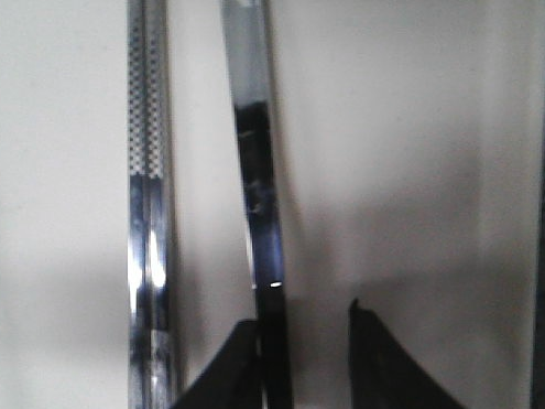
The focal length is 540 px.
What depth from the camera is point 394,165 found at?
11.8 cm

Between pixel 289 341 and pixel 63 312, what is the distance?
54 millimetres

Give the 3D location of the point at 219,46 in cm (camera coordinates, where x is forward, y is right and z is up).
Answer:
(11.8, -1.1, 3.4)

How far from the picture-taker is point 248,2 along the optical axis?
11.6 cm

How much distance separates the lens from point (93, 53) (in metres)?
0.122

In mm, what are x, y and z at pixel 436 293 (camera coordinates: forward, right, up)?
(121, 37, -20)

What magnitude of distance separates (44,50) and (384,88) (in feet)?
0.246

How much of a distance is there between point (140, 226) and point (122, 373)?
37 millimetres

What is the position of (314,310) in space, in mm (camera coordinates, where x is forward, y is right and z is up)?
(125, 10, -24)

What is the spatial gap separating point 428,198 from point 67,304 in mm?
88

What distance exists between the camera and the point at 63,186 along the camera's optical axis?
12.7 cm

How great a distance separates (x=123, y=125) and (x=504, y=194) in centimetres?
8.5

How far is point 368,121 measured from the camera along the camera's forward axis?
0.117 m

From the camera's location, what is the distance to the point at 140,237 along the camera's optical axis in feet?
0.415

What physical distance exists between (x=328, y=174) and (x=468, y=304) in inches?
1.68

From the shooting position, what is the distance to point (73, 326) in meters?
0.132

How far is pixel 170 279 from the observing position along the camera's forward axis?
12.7 centimetres

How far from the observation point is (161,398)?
0.131 metres
